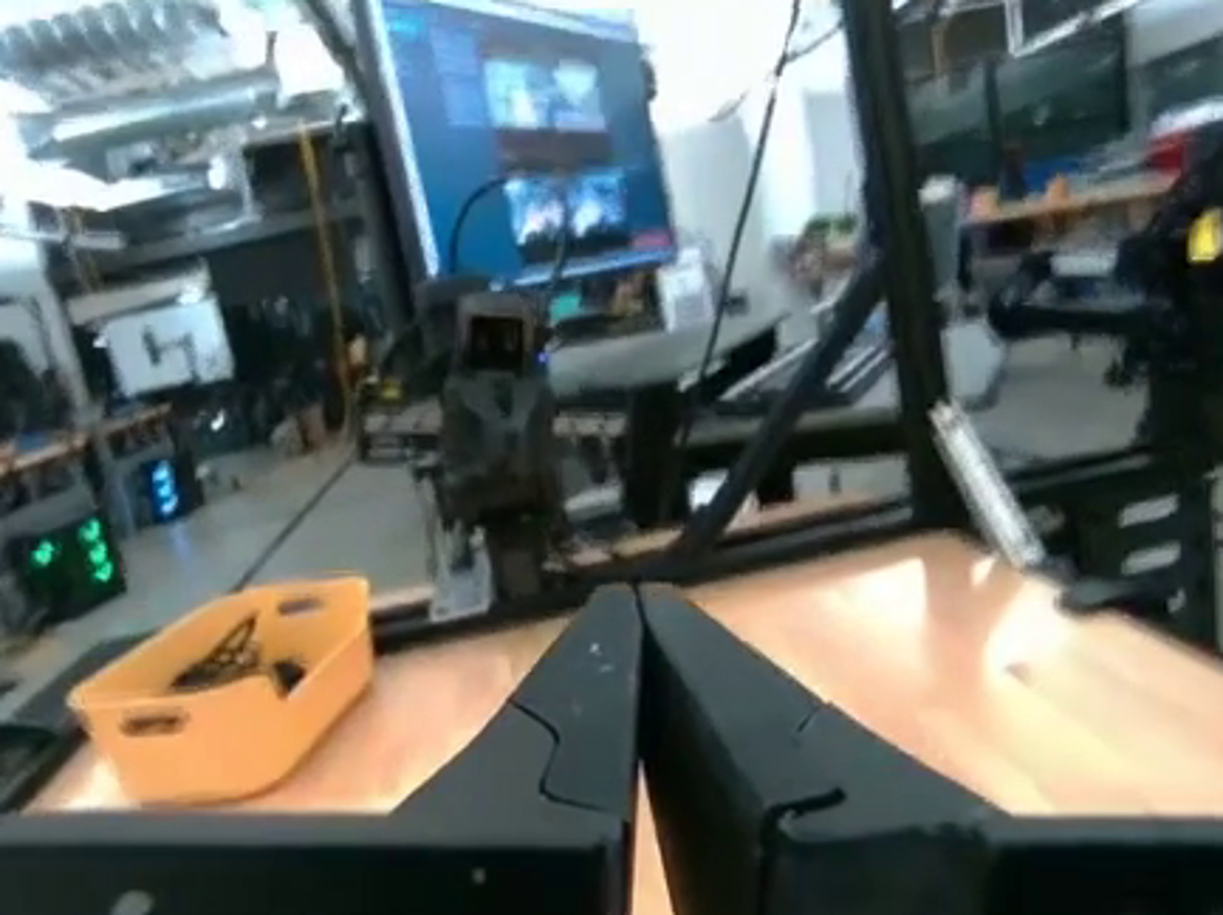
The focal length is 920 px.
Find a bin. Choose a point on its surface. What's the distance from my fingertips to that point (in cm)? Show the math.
Where the fingertips would meet: pixel (628, 639), depth ≈ 11.0 cm
Bin: pixel (235, 690), depth ≈ 53.9 cm
Forward = object depth − fingertip depth = 53.9 − 11.0 = 42.9 cm
Right of the fingertips ≈ -19.2 cm
Down from the fingertips ≈ 10.6 cm
Distance = √(forward² + right² + down²) = √(42.9² + (-19.2)² + 10.6²) = 48.2 cm
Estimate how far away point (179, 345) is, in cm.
561.8
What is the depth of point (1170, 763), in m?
0.403
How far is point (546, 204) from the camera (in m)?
1.323
